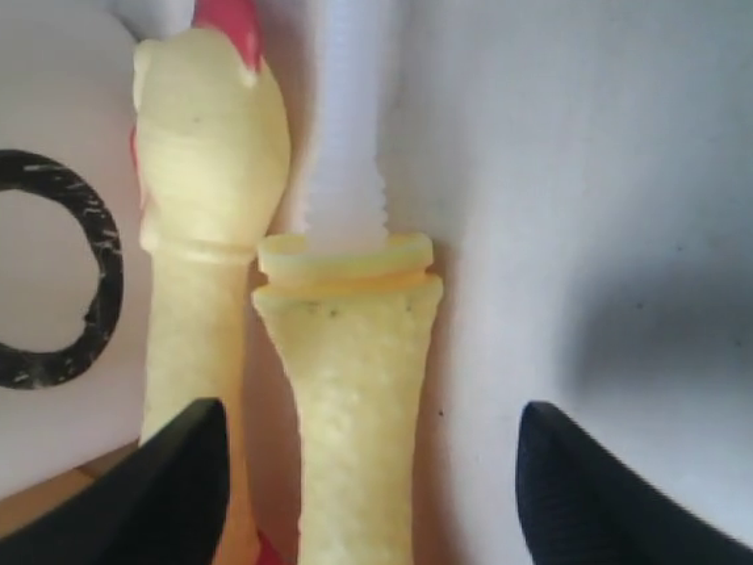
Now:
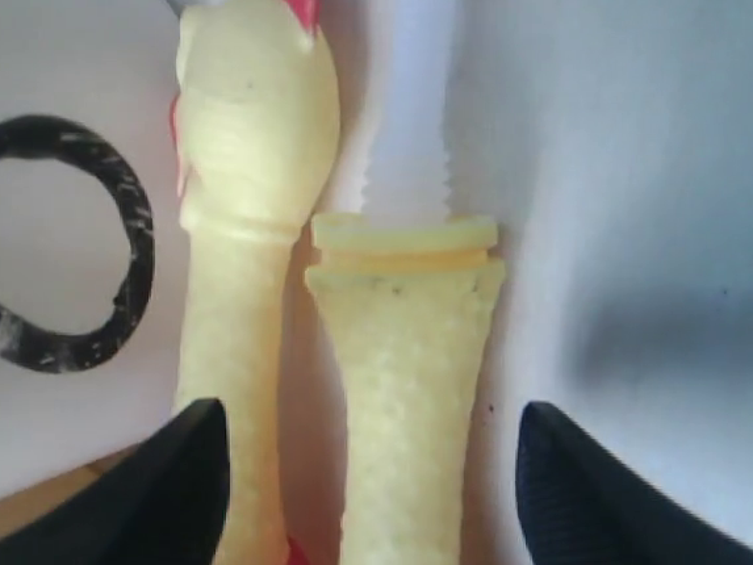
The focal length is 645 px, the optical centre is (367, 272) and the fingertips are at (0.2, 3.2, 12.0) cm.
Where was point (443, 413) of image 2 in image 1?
[386, 422]
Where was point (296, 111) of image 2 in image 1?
[243, 140]
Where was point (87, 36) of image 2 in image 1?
[46, 70]
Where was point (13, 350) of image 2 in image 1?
out of view
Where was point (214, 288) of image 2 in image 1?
[175, 307]
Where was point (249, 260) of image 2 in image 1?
[206, 280]
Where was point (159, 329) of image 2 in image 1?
[128, 342]
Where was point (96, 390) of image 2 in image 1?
[71, 403]
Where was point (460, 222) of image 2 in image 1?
[396, 245]
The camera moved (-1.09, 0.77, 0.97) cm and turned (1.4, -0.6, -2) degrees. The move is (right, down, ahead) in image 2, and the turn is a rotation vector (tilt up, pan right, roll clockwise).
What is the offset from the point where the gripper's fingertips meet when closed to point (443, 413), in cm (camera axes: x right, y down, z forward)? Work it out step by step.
Same point in image 1: (386, 422)
Lens distortion: small
Without the rotation = (386, 422) rotated by (-1.4, 0.6, 2) degrees = (387, 439)
Parallax in x = 387 − 443 = -56 px
Pixels from centre = 387 − 367 = 20 px
Depth = (focal length × move right − pixels from centre × move ahead) / parallax = (645 × (-1.09) − 20 × 0.97) / (-56) = (-703.05 − 19.4) / (-56) = -722.45 / (-56) = 12.9 cm
Right of the camera = (x − centre x) × depth / focal length = (443 − 367) × 12.9 / 645 = 1.5 cm
Down from the camera = (y − centre y) × depth / focal length = (413 − 272) × 12.9 / 645 = 2.8 cm
Offset = (right, down, depth) − fingertips = (1.5, 2.8, 12.9) − (0.2, 3.2, 12.0) = (1.3, -0.4, 0.9) cm
Between the fingers? maybe
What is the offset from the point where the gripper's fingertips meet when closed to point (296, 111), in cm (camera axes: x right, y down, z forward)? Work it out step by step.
Same point in image 1: (243, 140)
Lens distortion: small
Without the rotation = (243, 140) rotated by (-1.4, 0.6, 2) degrees = (255, 152)
Parallax in x = 255 − 296 = -41 px
Pixels from centre = 255 − 367 = -112 px
Depth = (focal length × move right − pixels from centre × move ahead) / parallax = (645 × (-1.09) − (-112) × 0.97) / (-41) = (-703.05 − (-108.64)) / (-41) = -594.41 / (-41) = 14.5 cm
Right of the camera = (x − centre x) × depth / focal length = (296 − 367) × 14.5 / 645 = -1.6 cm
Down from the camera = (y − centre y) × depth / focal length = (111 − 272) × 14.5 / 645 = -3.6 cm
Offset = (right, down, depth) − fingertips = (-1.6, -3.6, 14.5) − (0.2, 3.2, 12.0) = (-1.8, -6.8, 2.5) cm
Between the fingers? no
